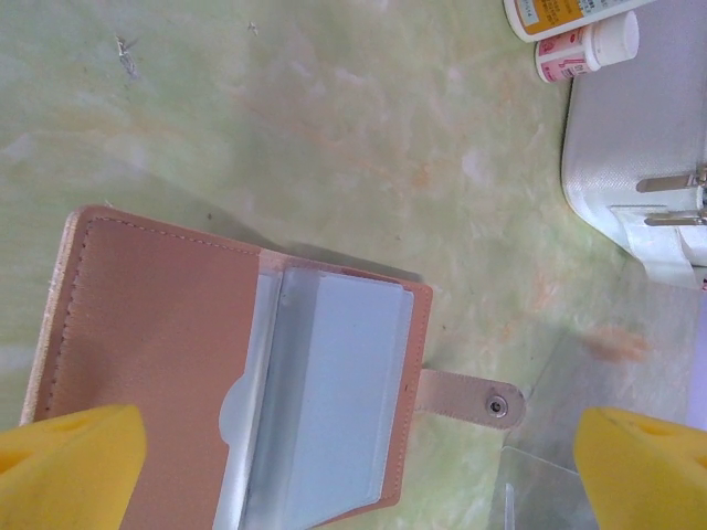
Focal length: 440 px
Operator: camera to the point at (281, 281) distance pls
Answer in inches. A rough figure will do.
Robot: roughly 6 inches
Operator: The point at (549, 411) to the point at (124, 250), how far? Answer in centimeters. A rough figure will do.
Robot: roughly 31 centimeters
